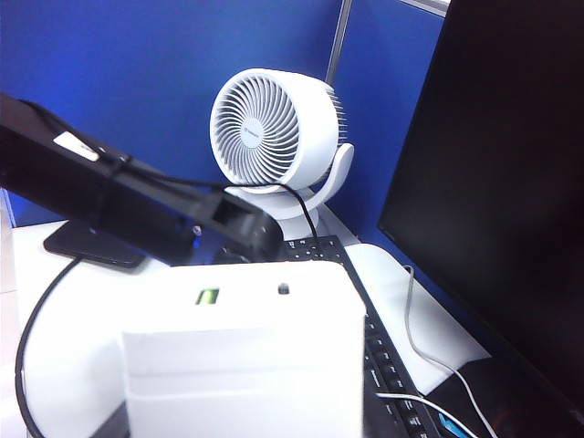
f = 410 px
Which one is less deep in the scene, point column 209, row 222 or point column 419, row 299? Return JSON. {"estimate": "point column 209, row 222"}
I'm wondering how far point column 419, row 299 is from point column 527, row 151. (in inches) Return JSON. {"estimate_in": 14.1}
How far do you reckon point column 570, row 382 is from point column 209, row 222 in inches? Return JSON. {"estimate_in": 14.6}
